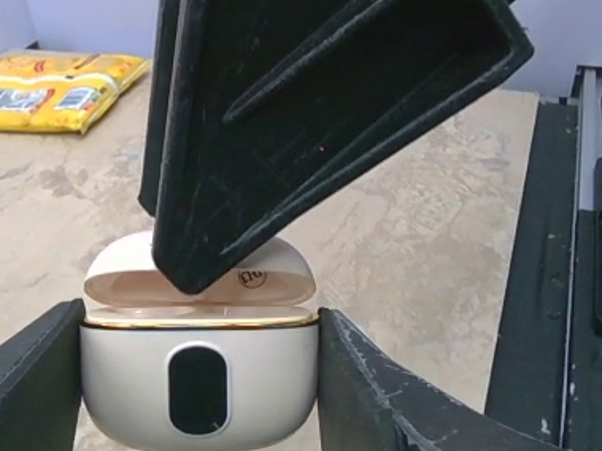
The camera sees the surface at <121, 116> at a depth of six hundred fifty millimetres.
Between the surface at <251, 292> and the surface at <482, 137>, the greater distance from the camera belongs to the surface at <482, 137>.
Ranking the surface at <548, 375> and the surface at <451, 246> by depth, the farther comes out as the surface at <451, 246>.
In camera coordinates, the surface at <548, 391> has a depth of three hundred fifty-three millimetres.
